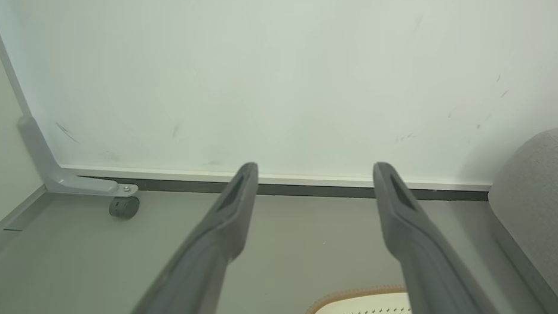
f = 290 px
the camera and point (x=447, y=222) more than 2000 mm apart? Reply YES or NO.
NO

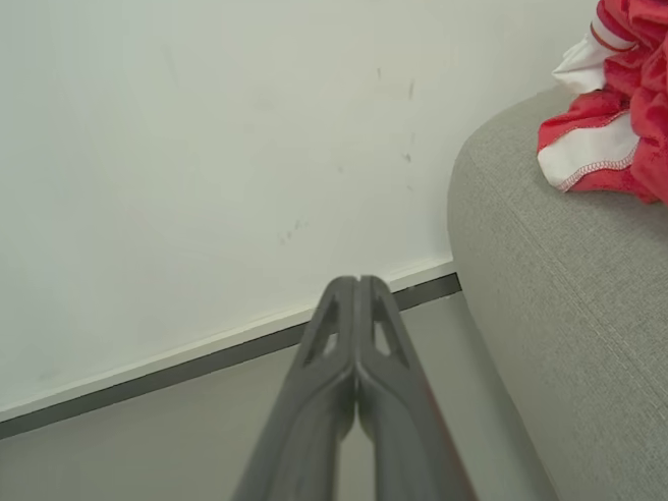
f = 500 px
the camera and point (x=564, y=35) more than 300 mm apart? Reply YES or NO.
YES

